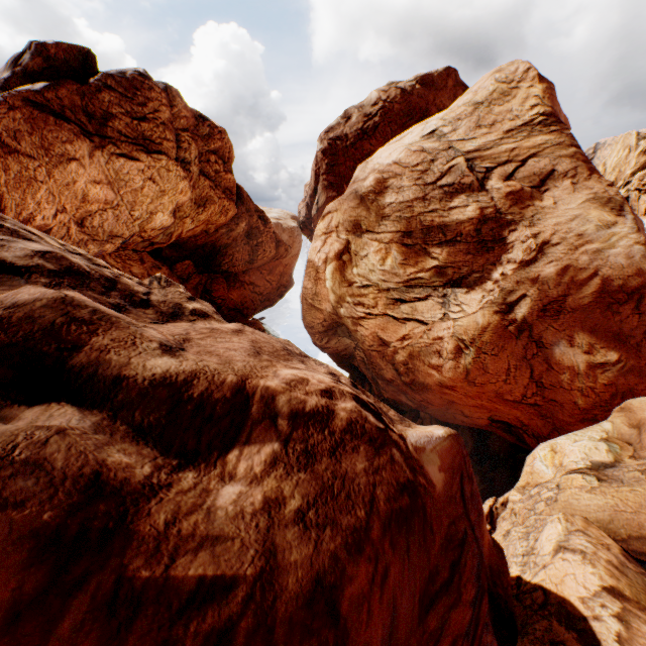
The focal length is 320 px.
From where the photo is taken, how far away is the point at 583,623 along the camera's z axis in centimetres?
733

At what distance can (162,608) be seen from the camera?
134 inches

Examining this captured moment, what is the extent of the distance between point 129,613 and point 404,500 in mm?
3895

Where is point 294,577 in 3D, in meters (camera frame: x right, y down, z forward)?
(-0.35, 3.09, 3.92)

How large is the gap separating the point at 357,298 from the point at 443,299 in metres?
6.29

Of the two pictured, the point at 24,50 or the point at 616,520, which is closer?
the point at 616,520

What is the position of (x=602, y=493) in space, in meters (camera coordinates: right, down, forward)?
(10.06, 6.13, 11.65)

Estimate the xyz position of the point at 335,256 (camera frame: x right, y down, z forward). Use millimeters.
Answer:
(1031, -5405, 26406)

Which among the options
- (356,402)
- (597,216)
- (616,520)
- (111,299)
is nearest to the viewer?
(356,402)

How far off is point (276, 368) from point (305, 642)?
3.87 metres

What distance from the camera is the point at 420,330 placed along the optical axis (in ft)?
73.3

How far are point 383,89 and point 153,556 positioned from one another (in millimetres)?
54776

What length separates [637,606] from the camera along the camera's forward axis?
724cm

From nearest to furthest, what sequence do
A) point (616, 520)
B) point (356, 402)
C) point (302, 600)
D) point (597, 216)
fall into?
point (302, 600), point (356, 402), point (616, 520), point (597, 216)

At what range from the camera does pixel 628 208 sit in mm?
19594

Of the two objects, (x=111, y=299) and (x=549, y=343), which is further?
(x=549, y=343)

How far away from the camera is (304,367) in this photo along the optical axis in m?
7.31

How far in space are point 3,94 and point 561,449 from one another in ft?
126

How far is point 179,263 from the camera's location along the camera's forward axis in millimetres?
36844

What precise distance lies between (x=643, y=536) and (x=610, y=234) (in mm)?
15792

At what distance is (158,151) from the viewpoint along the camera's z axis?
24.9 metres

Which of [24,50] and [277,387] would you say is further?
[24,50]

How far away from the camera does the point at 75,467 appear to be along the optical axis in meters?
3.70
